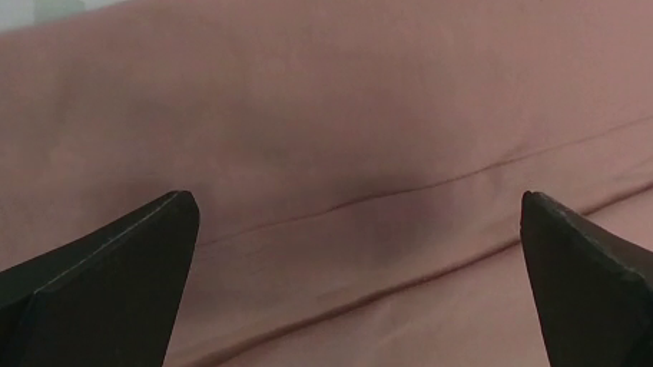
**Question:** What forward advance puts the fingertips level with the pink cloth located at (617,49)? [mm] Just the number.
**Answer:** 69

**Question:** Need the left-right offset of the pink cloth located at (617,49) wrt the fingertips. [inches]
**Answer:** right by 3.6

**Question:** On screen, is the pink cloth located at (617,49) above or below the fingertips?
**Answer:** above

